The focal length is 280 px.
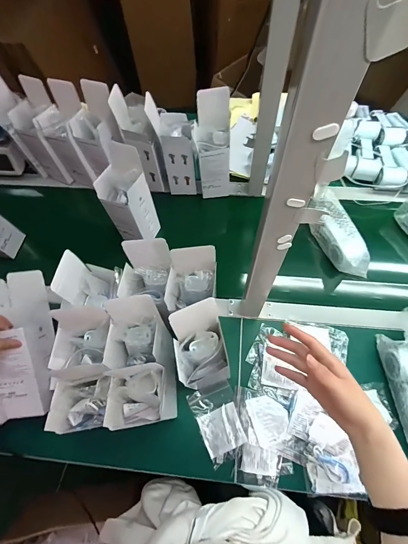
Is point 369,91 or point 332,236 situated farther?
point 369,91

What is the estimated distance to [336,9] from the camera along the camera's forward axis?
5.72 inches

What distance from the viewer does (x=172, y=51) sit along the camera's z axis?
1.74 m

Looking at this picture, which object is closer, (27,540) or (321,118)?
(321,118)

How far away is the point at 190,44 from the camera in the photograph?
1.75 meters

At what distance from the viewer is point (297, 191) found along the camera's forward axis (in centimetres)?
26.7

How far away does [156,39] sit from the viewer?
166.9 cm

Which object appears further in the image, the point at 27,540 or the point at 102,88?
the point at 27,540

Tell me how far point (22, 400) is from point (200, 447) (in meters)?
0.33

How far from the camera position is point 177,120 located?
2.067ft

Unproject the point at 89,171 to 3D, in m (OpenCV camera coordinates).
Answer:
(-0.312, -0.273, 0.761)

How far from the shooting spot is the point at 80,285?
0.46 meters

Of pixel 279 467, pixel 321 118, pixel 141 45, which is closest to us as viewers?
pixel 321 118

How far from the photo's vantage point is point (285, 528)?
0.37 m

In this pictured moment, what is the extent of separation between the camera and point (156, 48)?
170.3 centimetres

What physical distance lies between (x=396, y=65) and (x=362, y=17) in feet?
3.50

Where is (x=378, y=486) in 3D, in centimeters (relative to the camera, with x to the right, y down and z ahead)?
(19.2, 23.6, 30.8)

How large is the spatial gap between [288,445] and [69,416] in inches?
14.69

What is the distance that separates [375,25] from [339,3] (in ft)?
0.08

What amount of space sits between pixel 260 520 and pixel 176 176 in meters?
0.69

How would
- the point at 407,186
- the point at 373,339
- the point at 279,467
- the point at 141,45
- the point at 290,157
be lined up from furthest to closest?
the point at 141,45
the point at 407,186
the point at 373,339
the point at 279,467
the point at 290,157

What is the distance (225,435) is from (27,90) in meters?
0.86

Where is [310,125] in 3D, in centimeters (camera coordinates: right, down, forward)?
(7.7, -10.6, 20.2)
